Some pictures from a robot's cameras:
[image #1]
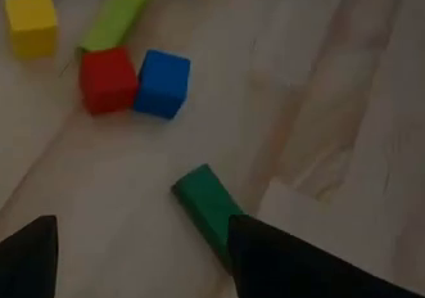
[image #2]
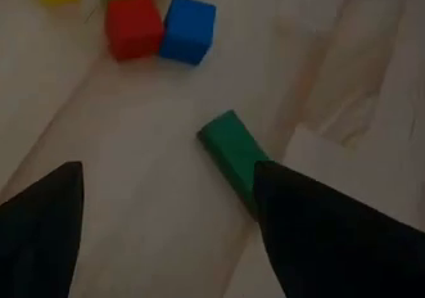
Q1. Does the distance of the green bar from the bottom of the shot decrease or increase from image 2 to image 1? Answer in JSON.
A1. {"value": "decrease"}

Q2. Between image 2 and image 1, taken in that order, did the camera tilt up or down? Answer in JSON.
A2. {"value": "up"}

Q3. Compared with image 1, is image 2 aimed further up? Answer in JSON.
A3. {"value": "no"}

